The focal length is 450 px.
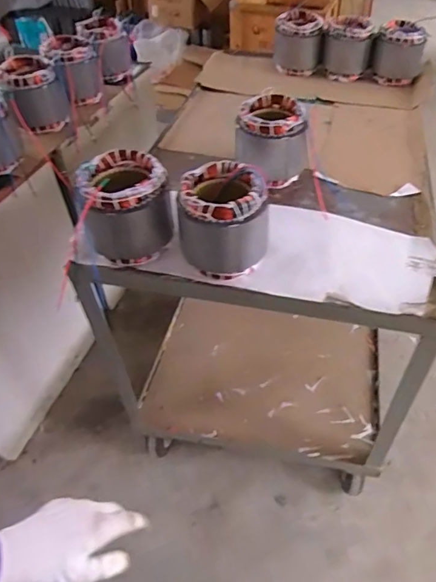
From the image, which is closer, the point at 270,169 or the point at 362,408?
the point at 270,169

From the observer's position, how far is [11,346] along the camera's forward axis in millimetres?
1387

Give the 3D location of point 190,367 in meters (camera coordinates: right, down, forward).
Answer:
(-0.081, 0.239, 1.516)

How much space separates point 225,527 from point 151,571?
8.79 inches

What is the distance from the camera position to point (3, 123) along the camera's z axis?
1.096 meters

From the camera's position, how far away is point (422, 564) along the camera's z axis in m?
1.270

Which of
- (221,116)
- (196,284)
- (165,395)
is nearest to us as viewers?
(196,284)

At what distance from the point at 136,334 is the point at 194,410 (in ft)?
1.963

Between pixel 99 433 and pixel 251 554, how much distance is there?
601mm

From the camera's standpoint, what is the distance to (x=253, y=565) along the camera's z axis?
1325mm

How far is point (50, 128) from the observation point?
1.299 meters

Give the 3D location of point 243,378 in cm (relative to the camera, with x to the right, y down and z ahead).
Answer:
(8.6, 27.2, 147.4)

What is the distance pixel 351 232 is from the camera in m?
0.896

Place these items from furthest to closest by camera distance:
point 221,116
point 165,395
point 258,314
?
point 258,314 > point 165,395 > point 221,116

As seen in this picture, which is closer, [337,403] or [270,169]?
[270,169]

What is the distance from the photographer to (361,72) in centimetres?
143.9

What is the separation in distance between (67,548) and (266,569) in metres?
1.049

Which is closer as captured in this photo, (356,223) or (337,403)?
(356,223)

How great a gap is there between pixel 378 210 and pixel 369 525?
3.035 ft

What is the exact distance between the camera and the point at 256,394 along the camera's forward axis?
1.387 meters

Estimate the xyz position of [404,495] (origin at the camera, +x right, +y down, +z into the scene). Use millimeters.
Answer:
(561, 604, 1375)

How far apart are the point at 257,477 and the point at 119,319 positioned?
0.845 metres

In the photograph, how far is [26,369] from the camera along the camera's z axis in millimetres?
1420
